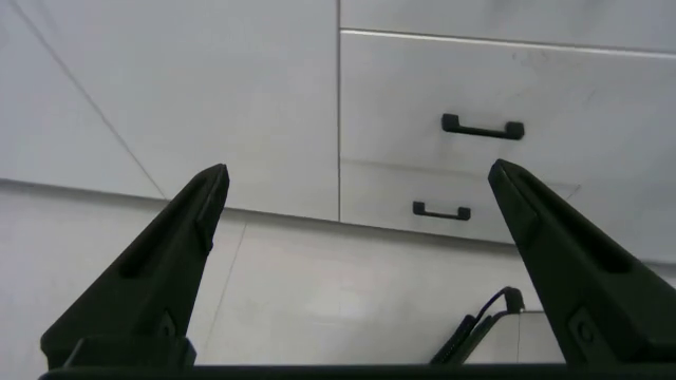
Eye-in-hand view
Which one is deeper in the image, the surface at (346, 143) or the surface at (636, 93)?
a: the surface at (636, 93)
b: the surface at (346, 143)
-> b
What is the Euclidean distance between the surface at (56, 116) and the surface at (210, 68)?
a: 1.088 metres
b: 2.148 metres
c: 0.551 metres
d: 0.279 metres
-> d
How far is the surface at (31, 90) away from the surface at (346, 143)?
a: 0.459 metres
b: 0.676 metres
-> a
